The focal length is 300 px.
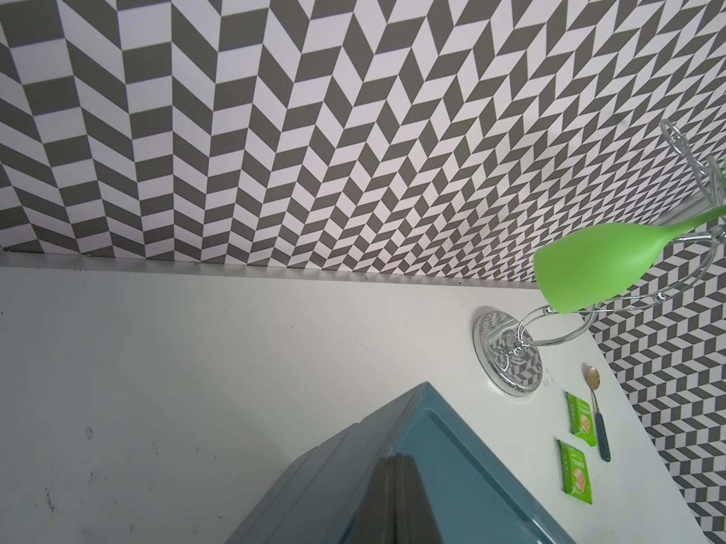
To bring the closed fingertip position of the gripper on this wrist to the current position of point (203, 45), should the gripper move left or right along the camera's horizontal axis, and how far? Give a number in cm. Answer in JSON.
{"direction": "left", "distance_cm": 10.8}

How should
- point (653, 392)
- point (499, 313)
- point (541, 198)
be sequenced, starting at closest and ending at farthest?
1. point (541, 198)
2. point (499, 313)
3. point (653, 392)

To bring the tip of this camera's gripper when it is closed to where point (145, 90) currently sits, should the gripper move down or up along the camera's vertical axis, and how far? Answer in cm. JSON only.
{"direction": "up", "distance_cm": 17.2}

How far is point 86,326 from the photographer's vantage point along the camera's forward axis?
0.29 m

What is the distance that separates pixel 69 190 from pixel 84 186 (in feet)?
0.04

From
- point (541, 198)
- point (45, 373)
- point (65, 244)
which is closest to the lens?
point (45, 373)

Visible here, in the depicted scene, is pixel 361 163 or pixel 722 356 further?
pixel 722 356

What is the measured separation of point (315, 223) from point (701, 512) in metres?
0.97

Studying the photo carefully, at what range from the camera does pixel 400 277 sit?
519 mm

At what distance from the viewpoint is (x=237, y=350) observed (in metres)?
0.34

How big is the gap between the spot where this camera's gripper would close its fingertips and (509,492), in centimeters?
7.4

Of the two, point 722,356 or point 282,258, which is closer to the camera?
point 282,258

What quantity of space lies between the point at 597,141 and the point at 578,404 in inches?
16.67

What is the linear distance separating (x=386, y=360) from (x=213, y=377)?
216mm

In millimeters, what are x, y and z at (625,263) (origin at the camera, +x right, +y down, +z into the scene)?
(267, -9, 301)

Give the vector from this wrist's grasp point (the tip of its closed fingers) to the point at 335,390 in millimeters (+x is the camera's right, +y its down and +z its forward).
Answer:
(-35, 79, 268)

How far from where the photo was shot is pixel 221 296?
0.36m

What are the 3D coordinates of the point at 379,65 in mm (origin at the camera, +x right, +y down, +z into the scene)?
(14, -153, 248)

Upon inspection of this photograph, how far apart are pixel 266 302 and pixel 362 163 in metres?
0.20

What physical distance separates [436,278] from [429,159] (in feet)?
0.87

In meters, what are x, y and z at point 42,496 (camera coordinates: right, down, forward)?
(-0.228, 0.149, 0.218)

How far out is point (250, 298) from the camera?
1.227ft

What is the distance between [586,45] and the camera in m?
0.28

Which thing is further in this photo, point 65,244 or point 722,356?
point 722,356

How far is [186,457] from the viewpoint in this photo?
10.34 inches

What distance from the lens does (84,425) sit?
0.810 feet

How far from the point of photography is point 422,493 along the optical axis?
0.235ft
